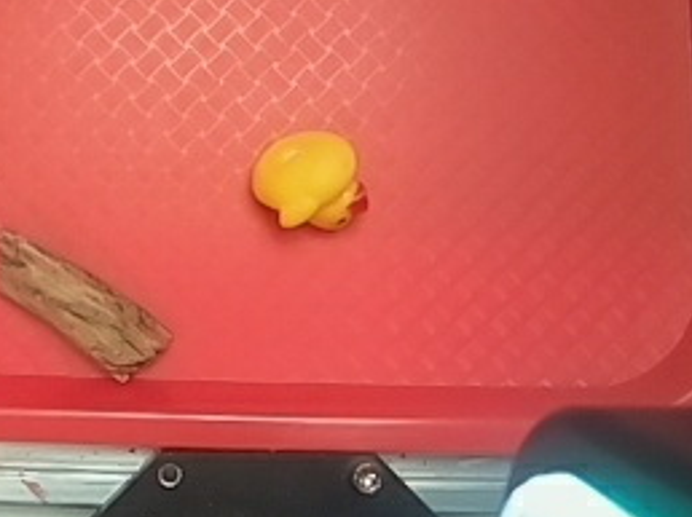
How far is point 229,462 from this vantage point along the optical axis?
28.6cm

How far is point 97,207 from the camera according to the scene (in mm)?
288

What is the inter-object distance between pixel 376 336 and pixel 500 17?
117 millimetres

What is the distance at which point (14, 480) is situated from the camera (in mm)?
290

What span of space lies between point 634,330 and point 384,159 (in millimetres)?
102

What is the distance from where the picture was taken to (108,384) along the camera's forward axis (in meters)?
0.288

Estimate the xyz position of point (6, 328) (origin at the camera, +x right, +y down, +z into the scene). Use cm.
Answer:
(-11.0, 2.5, 28.2)

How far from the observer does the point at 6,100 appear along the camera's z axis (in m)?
0.281

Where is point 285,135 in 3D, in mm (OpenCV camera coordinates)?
(-19, -41, 300)

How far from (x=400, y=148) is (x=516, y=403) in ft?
0.299

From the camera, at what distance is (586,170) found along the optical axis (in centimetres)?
32.1

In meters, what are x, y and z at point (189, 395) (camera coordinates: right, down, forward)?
(-0.050, 0.045, 0.289)

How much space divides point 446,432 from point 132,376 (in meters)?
0.102

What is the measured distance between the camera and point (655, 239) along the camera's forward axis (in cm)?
32.6

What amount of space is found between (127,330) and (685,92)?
20.8 cm

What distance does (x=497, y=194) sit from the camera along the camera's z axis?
1.033 ft

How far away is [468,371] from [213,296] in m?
0.088

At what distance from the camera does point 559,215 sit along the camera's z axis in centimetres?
31.9
